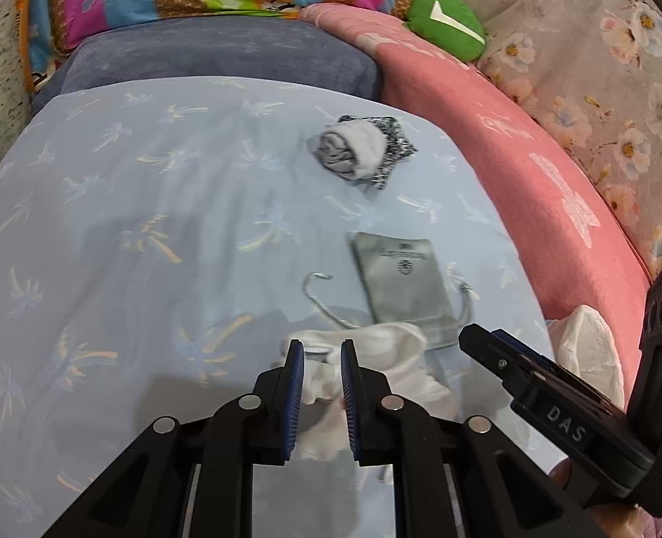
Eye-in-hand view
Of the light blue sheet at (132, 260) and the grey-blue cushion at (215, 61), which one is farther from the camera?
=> Farther: the grey-blue cushion
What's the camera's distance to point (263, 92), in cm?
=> That's 31 cm.
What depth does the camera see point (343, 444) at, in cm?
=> 14 cm, roughly.
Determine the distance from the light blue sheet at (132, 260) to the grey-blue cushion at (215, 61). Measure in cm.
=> Roughly 43 cm in a straight line.
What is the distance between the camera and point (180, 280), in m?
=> Looks like 0.17 m.
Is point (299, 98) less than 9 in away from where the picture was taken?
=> No.
